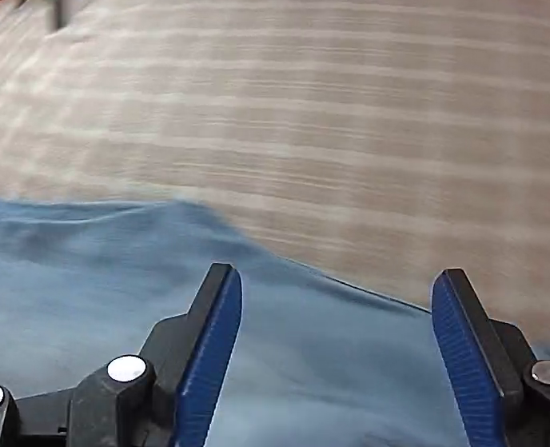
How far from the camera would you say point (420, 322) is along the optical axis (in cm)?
22.6

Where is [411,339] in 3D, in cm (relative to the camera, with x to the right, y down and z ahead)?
(6.2, 5.6, 22.2)

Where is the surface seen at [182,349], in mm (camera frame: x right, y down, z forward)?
(-17, 23, 88)

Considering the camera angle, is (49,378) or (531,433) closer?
(531,433)

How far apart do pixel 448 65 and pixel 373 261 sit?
0.17 metres

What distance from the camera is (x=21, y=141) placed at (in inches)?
14.86

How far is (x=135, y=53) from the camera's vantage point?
40.9 cm

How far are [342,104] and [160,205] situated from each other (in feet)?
0.46

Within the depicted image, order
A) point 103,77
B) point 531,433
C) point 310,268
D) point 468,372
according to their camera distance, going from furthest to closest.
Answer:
point 103,77 > point 310,268 > point 468,372 > point 531,433

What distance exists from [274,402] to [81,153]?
0.771ft

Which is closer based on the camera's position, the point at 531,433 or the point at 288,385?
the point at 531,433

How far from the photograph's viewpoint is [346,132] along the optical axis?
31.7 centimetres

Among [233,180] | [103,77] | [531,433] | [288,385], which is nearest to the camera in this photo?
[531,433]

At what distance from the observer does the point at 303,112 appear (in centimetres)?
33.3

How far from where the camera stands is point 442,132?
302mm

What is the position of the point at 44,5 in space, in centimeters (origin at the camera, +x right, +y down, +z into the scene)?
(-28.2, -24.3, 50.2)

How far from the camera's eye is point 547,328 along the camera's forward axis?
0.734ft

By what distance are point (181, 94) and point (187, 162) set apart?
0.07 meters

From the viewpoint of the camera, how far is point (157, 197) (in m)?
0.32

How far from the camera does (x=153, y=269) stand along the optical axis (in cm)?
28.5

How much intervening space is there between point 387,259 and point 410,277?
0.055 ft

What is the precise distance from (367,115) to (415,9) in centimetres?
12.8

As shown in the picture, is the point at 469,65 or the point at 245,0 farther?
the point at 245,0
